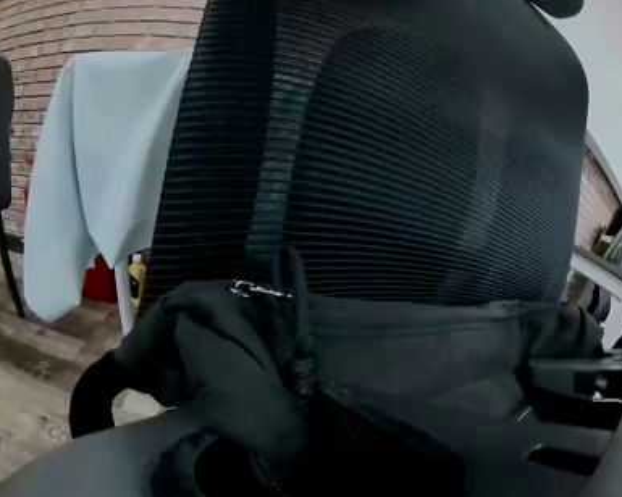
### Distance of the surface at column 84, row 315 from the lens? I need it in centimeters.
68.2 centimeters

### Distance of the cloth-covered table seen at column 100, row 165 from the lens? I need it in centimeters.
24.4 centimeters

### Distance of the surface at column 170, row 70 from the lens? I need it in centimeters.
22.3 centimeters

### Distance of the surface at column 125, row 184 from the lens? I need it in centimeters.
24.5 centimeters

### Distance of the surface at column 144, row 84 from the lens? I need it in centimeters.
22.3 centimeters

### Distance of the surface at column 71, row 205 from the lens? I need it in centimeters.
25.3 centimeters

